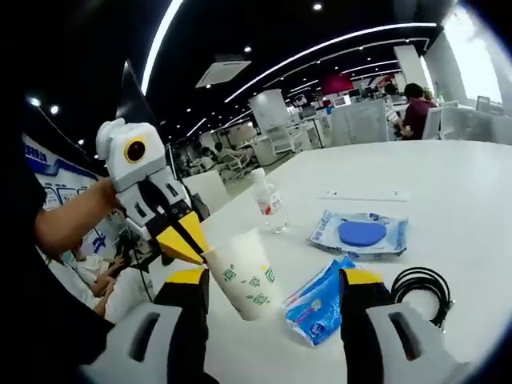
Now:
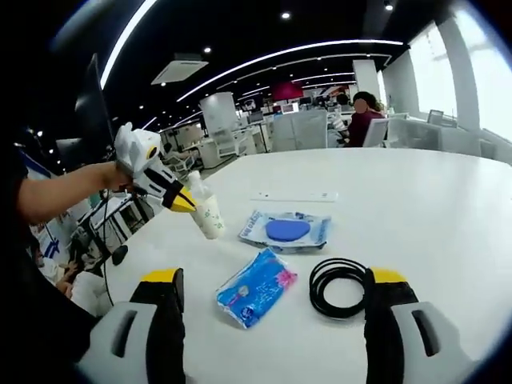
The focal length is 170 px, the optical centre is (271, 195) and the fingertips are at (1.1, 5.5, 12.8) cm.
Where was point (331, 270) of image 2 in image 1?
[409, 280]
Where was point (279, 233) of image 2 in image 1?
[354, 236]
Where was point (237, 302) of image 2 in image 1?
[307, 317]
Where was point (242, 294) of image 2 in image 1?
[314, 309]
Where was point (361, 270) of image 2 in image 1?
[438, 281]
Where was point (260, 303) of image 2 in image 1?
[333, 319]
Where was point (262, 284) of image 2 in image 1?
[336, 297]
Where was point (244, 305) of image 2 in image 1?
[315, 321]
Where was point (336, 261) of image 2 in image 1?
[416, 270]
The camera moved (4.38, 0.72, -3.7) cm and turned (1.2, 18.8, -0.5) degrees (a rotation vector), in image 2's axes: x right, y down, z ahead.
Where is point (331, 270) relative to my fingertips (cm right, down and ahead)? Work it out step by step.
Same point in image 1: (409, 280)
Lens distortion: too large to triangulate
Estimated depth ≈ 27.5 cm
Right of the camera ≈ 11.1 cm
Down from the camera ≈ 13.5 cm
Offset = (right, down, depth) − fingertips = (11.1, 13.5, 27.5) − (1.1, 5.5, 12.8) = (10.0, 8.0, 14.7) cm
If I closed now, would that point be between the fingertips? no
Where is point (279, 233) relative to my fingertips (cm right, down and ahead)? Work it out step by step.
Same point in image 1: (354, 236)
Lens distortion: too large to triangulate
Estimated depth ≈ 39.5 cm
Right of the camera = (x − centre x) × depth / focal length = (279 − 271) × 39.5 / 170 = 1.9 cm
Down from the camera = (y − centre y) × depth / focal length = (233 − 195) × 39.5 / 170 = 8.8 cm
Offset = (right, down, depth) − fingertips = (1.9, 8.8, 39.5) − (1.1, 5.5, 12.8) = (0.8, 3.3, 26.7) cm
If I closed now, would that point be between the fingertips? no
